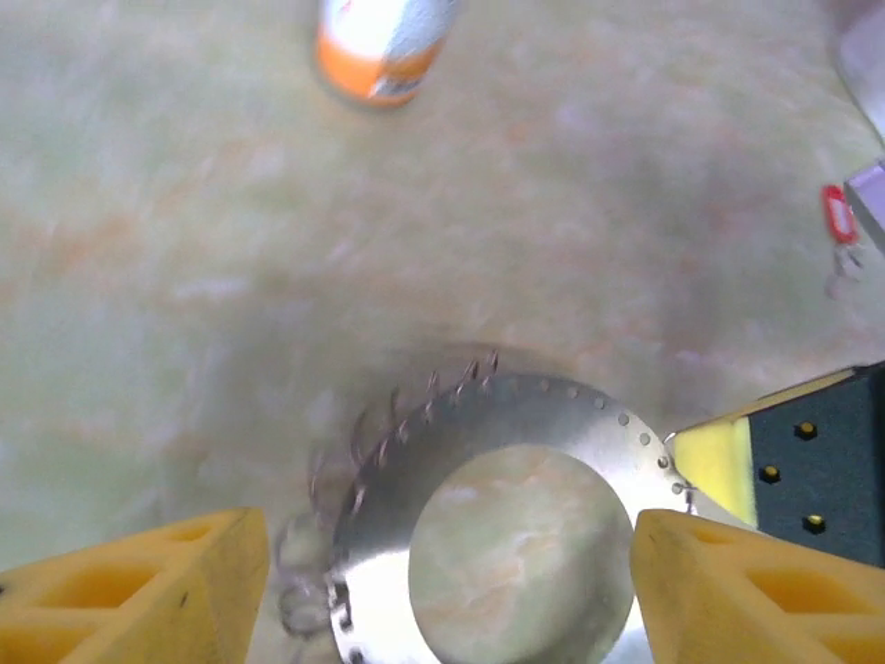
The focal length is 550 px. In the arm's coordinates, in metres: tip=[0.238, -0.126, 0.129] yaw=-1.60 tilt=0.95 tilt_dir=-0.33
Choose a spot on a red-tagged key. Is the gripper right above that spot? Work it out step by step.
Red-tagged key: at (837, 227)
Going straight down, the gripper lands at: (328, 523)
Gap right in the image ≈ 0.336 m
Gap up in the image ≈ 0.206 m
Image right, in the arm's axes = (cos(yaw), sin(yaw)) = (cos(-1.60), sin(-1.60)) = (-0.029, -1.000)
Image up, in the arm's axes = (-sin(yaw), cos(yaw)) = (1.000, -0.029)
Move = gap right × image right + gap up × image up = 0.336 × (-0.029, -1.000) + 0.206 × (1.000, -0.029) = (0.196, -0.342) m
Goal = tip + move = (0.238, -0.126) + (0.196, -0.342) = (0.434, -0.468) m
Distance to move = √(0.196² + (-0.342)²) = 0.394 m
Lined up (within 0.02 m)? 0.394 ≥ 0.02, so no
